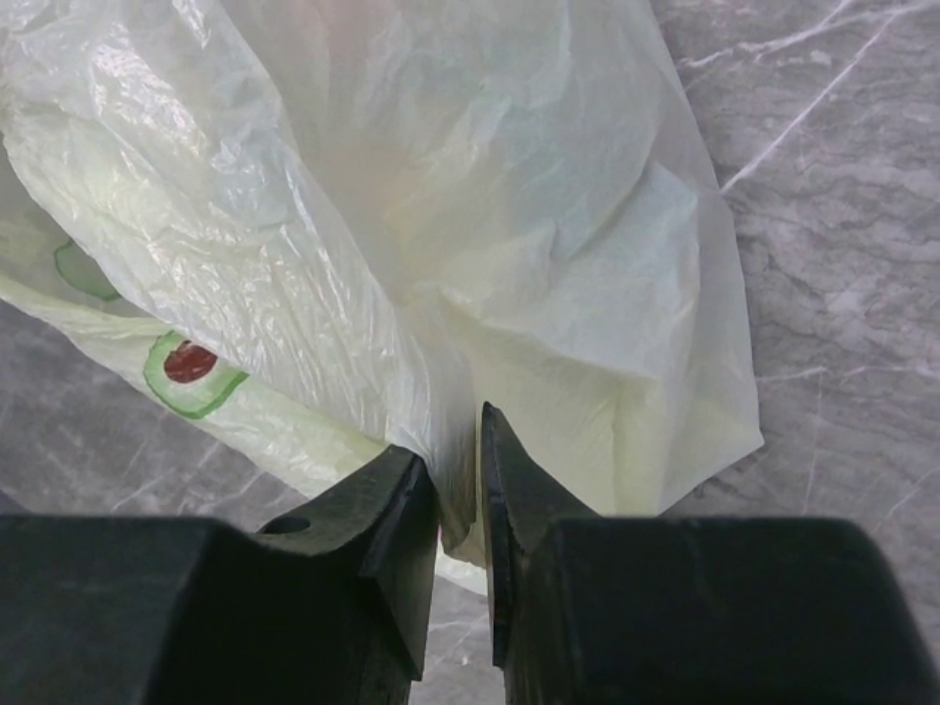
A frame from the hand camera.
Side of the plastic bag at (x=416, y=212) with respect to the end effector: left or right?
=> left
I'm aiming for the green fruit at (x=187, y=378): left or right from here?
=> left
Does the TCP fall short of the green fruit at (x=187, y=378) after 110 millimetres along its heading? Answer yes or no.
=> no
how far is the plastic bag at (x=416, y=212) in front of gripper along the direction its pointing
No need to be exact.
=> 110 millimetres
